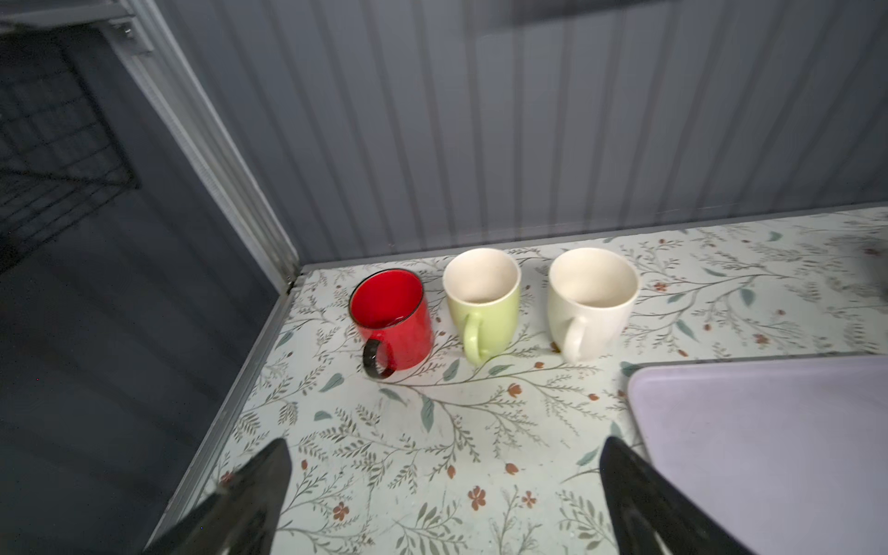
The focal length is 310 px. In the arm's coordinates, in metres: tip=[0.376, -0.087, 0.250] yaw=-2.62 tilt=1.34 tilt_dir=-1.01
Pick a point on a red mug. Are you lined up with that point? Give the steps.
Red mug: at (398, 327)
Going straight down, the gripper lands: below the image
Error right in the image: about -0.068 m
Error up in the image: about 0.180 m
Image right, in the arm's axes = (cos(yaw), sin(yaw)) = (cos(-2.62), sin(-2.62)) = (-0.867, -0.498)
Image up, in the arm's axes = (-sin(yaw), cos(yaw)) = (0.498, -0.867)
Move = error right * image right + error up * image up = -0.068 * (-0.867, -0.498) + 0.180 * (0.498, -0.867) = (0.149, -0.122) m
Target = tip + move = (0.376, -0.087) + (0.149, -0.122) = (0.525, -0.209) m
Distance to move = sqrt(0.149^2 + (-0.122)^2) = 0.193 m
Lined up (within 0.02 m)? 0.193 >= 0.02, so no
